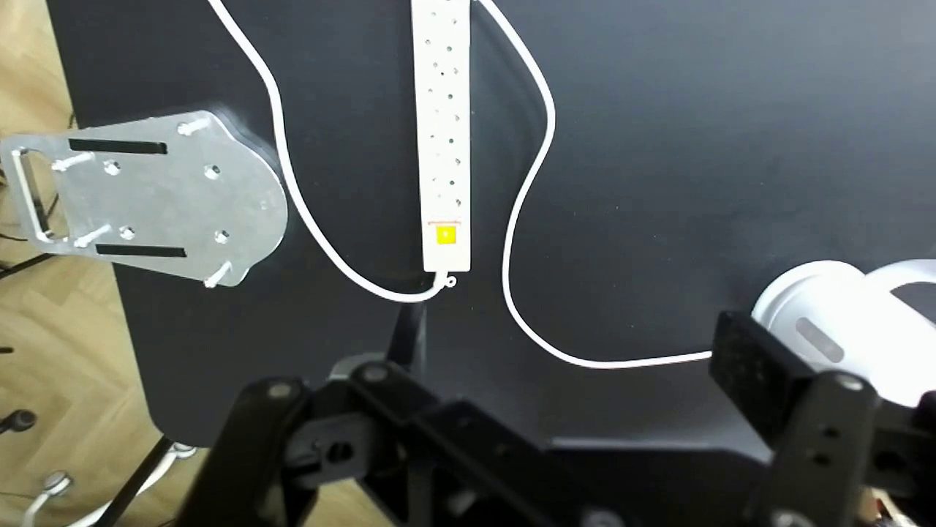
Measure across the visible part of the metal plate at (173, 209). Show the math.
Actual size ~ 28.4 cm
Edges: (21, 224), (282, 189)
Size in the image = sqrt((282 - 21)**2 + (224 - 189)**2) = 263 px
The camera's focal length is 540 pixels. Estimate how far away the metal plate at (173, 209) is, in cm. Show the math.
Depth = focal length * actual size / size in the image = 540 * 28.4 / 263 = 58.3 cm
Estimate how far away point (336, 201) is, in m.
0.574
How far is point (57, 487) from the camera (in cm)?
163.1
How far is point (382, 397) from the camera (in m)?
0.108
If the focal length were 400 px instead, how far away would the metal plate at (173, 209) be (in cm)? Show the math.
Depth = focal length * actual size / size in the image = 400 * 28.4 / 263 = 43.2 cm
